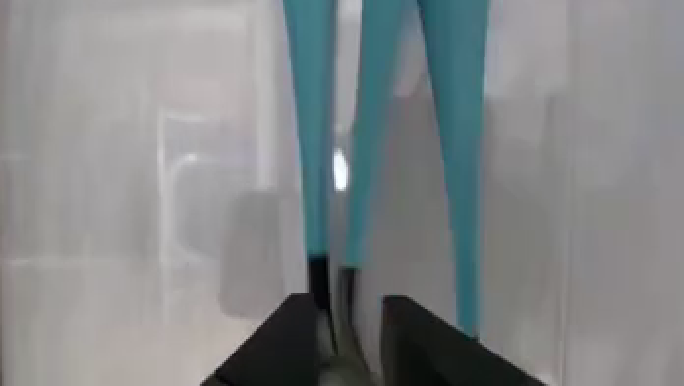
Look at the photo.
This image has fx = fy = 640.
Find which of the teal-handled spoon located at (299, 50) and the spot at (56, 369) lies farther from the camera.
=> spot at (56, 369)
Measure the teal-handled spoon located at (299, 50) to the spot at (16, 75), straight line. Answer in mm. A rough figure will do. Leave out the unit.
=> 74
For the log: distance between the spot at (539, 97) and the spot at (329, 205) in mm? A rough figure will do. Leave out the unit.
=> 47
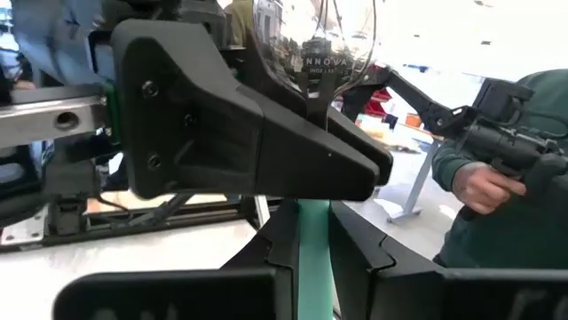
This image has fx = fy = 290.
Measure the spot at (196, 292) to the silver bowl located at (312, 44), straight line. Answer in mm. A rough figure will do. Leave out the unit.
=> 72
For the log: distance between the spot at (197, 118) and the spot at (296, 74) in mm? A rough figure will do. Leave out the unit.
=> 37
